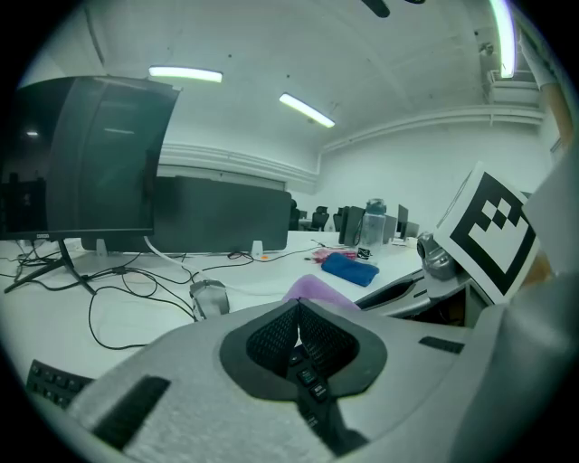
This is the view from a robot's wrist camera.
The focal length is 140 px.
Estimate, in the real 3D scene, the distance from pixel 261,267 to pixel 301,144.
A: 7.1 m
B: 3.9 m
B
Pixel 285,188 and pixel 362,316: distance?
A: 8.2 m
B: 2.0 m
C: 4.0 m
C
What distance is pixel 261,267 from the camera at?
A: 0.7 m
B: 1.1 m
C: 0.4 m
D: 1.8 m
C
What's the depth to pixel 387,213?
A: 2.4 m
B: 0.7 m
C: 1.3 m
A
What's the distance to pixel 355,189 from the camera position?
A: 2.9 m
B: 4.3 m
A
Estimate how far from the lens pixel 301,144 is.
A: 1.3 m
B: 2.1 m
C: 3.4 m
C
